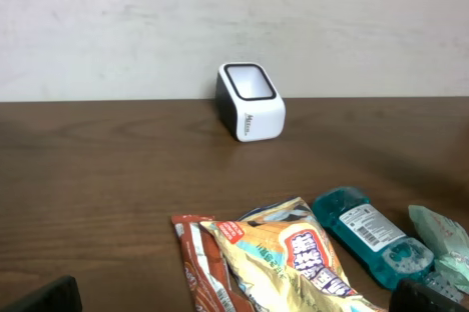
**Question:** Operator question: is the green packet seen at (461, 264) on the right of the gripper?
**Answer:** yes

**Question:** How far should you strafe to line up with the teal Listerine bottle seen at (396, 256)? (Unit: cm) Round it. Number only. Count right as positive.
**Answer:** 17

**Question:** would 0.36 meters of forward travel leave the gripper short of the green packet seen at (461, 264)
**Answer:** no

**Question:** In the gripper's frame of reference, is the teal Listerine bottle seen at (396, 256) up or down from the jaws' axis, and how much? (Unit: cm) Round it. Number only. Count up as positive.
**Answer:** -15

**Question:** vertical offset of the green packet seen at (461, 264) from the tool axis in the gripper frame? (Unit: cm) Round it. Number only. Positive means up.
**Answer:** -15

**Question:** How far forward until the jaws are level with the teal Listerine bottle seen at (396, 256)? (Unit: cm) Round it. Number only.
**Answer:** 20

